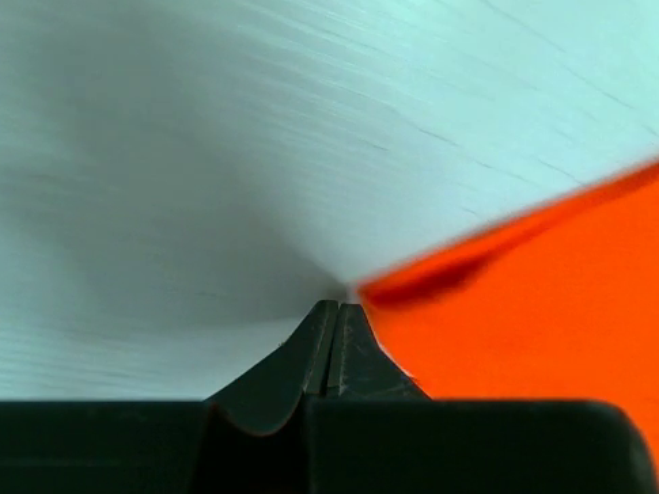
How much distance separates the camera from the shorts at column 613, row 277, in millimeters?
Close to 164 mm.
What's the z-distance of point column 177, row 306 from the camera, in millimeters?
139 mm or so.
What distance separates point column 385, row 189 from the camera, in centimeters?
Close to 12.6 cm.
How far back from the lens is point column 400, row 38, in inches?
Close to 4.1 in.
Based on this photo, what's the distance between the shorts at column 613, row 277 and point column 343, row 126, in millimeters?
approx 107 mm
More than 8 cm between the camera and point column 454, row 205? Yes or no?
Yes
